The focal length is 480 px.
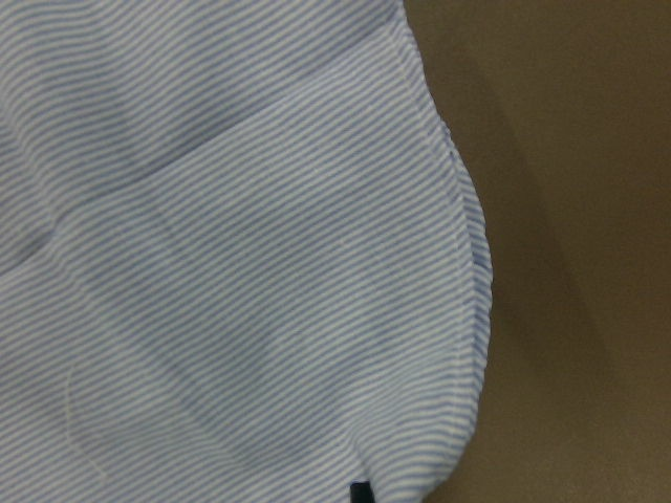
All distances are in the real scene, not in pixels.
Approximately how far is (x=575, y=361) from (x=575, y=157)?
0.230 ft

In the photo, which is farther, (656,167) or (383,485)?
(656,167)

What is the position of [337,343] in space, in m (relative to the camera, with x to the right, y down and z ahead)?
(0.000, 0.031, 0.160)

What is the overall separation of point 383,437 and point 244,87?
0.388 feet

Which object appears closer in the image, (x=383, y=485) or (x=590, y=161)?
(x=383, y=485)

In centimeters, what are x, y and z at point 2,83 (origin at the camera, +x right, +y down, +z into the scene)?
(-10.7, -5.3, 15.4)

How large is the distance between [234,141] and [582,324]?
13.3 cm

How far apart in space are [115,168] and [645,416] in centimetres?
19.9

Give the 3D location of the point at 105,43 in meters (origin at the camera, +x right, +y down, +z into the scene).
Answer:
(-0.076, -0.068, 0.159)

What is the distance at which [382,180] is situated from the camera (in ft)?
0.510

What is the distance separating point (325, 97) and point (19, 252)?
0.114m

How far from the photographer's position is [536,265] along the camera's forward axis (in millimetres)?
167

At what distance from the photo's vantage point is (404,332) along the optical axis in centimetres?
15.7

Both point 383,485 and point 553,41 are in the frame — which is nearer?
point 383,485

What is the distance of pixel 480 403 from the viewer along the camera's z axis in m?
0.163

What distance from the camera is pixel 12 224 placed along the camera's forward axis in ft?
0.529

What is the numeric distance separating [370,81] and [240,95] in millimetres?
42

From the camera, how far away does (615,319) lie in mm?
167

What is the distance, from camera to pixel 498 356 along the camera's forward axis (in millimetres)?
166

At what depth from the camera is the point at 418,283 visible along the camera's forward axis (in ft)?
0.513

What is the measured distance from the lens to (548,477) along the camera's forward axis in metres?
0.167
